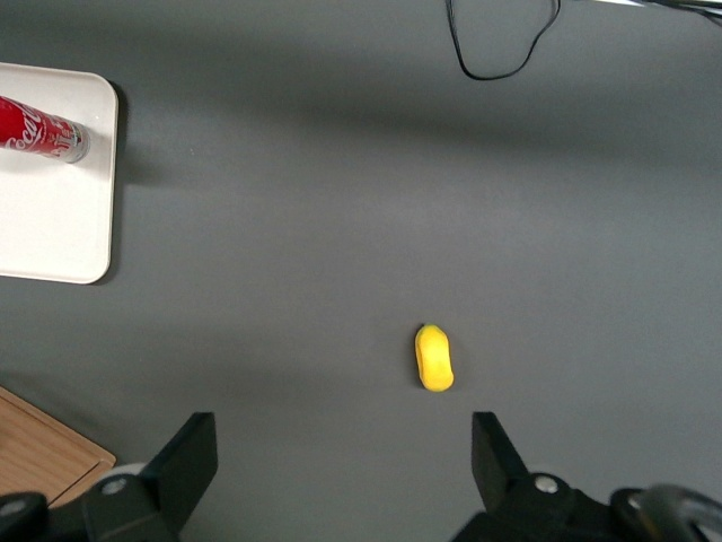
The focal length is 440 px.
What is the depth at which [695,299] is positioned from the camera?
592 mm

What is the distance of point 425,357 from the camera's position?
1.786 feet

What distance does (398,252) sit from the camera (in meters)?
0.576

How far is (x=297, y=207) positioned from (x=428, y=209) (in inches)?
6.75

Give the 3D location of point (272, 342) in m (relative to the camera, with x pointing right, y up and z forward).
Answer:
(-0.126, -0.095, 0.583)

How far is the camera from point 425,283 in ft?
1.906

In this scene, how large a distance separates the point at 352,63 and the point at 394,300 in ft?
1.021

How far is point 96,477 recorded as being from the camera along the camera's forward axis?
55.0 cm

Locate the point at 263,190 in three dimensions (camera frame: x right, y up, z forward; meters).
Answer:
(-0.134, 0.106, 0.565)

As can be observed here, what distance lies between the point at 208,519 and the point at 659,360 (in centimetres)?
66.8

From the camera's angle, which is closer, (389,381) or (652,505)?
(652,505)

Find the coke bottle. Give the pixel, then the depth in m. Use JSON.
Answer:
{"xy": [40, 128], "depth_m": 0.475}

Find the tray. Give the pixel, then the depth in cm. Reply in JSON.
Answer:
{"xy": [56, 226], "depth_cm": 56.3}

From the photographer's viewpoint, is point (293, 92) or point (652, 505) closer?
point (652, 505)

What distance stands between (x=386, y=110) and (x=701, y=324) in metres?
0.522

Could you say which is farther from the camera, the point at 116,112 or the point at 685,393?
the point at 685,393

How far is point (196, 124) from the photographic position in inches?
21.90

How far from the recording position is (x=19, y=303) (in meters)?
0.572

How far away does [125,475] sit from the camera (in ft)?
0.344
